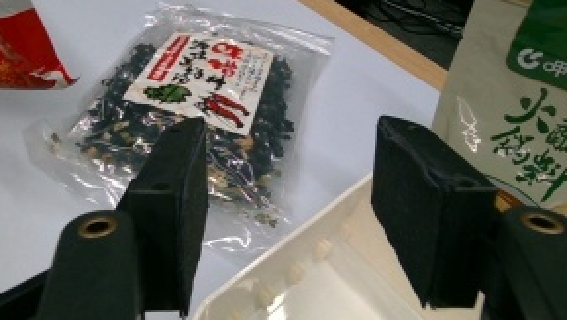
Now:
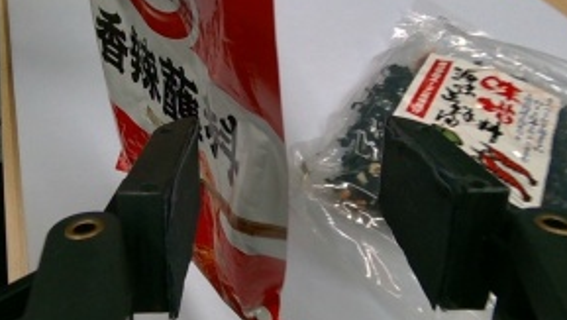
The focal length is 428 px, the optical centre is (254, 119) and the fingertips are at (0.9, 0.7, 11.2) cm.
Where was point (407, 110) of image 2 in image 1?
[147, 77]
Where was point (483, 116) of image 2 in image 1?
[211, 73]
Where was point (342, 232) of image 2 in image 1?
[90, 184]
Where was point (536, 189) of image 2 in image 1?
[248, 118]
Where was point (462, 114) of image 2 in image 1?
[193, 74]
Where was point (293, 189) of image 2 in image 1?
[43, 157]
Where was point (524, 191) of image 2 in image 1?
[239, 120]
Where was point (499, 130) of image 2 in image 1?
[223, 81]
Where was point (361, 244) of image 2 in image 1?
[109, 188]
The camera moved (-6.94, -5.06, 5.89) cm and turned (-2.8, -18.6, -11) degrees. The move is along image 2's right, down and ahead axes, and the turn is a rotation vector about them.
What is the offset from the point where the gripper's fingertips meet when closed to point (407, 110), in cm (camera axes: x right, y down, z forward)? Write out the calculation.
Match in image 1: (147, 77)
Lens distortion: small
With the camera's turn undone = (147, 77) rotated by (2.8, 18.6, 11) degrees = (299, 51)
Shift in x = 299 − 407 = -108 px
Pixels from centre = 299 − 254 = 45 px
Depth = (focal length × move right − pixels from centre × move ahead) ÷ shift = (428 × (-6.94) − 45 × 5.89) ÷ (-108) = (-2970.32 − 265.05) ÷ (-108) = -3235.37 ÷ (-108) = 30.0 cm
Right of the camera = (x − centre x) × depth ÷ focal length = (407 − 254) × 30.0 ÷ 428 = 10.7 cm
Down from the camera = (y − centre y) × depth ÷ focal length = (110 − 119) × 30.0 ÷ 428 = -0.6 cm
From the fingertips = (right, down, depth) − fingertips = (10.7, -0.6, 30.0) − (0.9, 0.7, 11.2) = (9.8, -1.3, 18.8) cm
Would the fingertips close on that exact spot? no
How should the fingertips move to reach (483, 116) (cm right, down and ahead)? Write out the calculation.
Match in image 1: (211, 73)
Lens distortion: small
With the camera's turn undone = (211, 73) rotated by (2.8, 18.6, 11) degrees = (363, 56)
Shift in x = 363 − 483 = -120 px
Pixels from centre = 363 − 254 = 109 px
Depth = (focal length × move right − pixels from centre × move ahead) ÷ shift = (428 × (-6.94) − 109 × 5.89) ÷ (-120) = (-2970.32 − 642.01) ÷ (-120) = -3612.33 ÷ (-120) = 30.1 cm
Right of the camera = (x − centre x) × depth ÷ focal length = (483 − 254) × 30.1 ÷ 428 = 16.1 cm
Down from the camera = (y − centre y) × depth ÷ focal length = (116 − 119) × 30.1 ÷ 428 = -0.2 cm
From the fingertips = (right, down, depth) − fingertips = (16.1, -0.2, 30.1) − (0.9, 0.7, 11.2) = (15.2, -0.9, 18.9) cm
Would the fingertips close on that exact spot? no
